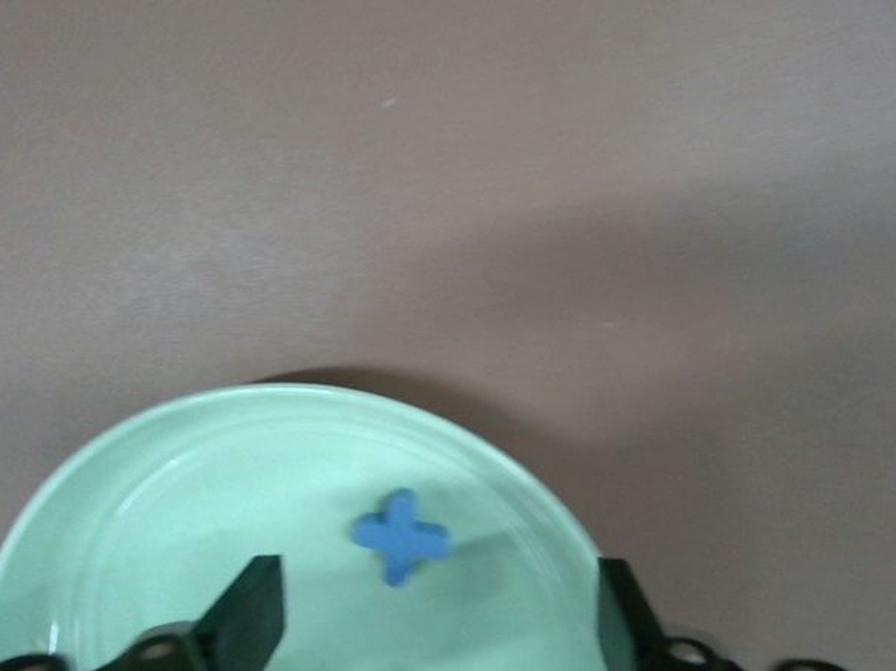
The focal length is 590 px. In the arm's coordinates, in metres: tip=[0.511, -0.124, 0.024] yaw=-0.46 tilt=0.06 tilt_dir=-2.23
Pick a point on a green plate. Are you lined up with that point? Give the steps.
Green plate: pixel (215, 479)
Going straight down, the gripper lands at: (444, 561)
Offset right in the image ~ -0.073 m
Offset up in the image ~ 0.025 m
Image right, in the arm's axes = (cos(yaw), sin(yaw)) = (cos(-0.46), sin(-0.46)) = (0.896, -0.444)
Image up, in the arm's axes = (-sin(yaw), cos(yaw)) = (0.444, 0.896)
Move = offset right * image right + offset up * image up = -0.073 * (0.896, -0.444) + 0.025 * (0.444, 0.896) = (-0.054, 0.055) m
Goal = tip + move = (0.511, -0.124) + (-0.054, 0.055) = (0.457, -0.069) m
Distance to move = sqrt((-0.054)**2 + 0.055**2) = 0.077 m
Lined up (within 0.02 m)? 0.077 >= 0.02, so no
